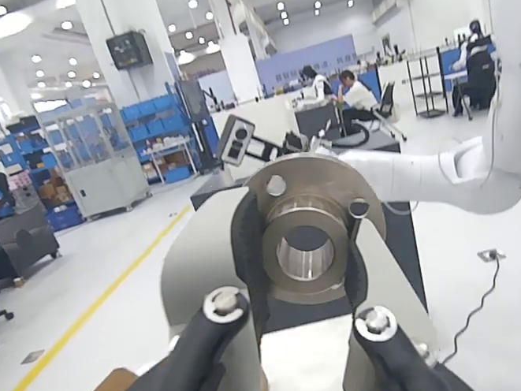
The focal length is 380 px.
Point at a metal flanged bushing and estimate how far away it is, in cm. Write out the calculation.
Position in the image: (307, 194)
Edges: (307, 153), (335, 298)
Apparent span = √((335 − 307)² + (298 − 153)²) = 148 px
Actual span ≈ 5.2 cm
Depth = focal length × actual span / apparent span = 380 × 5.2 / 148 = 13.4 cm
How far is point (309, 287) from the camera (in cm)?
13.3
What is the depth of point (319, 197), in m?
0.13
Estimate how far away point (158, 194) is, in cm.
607.2
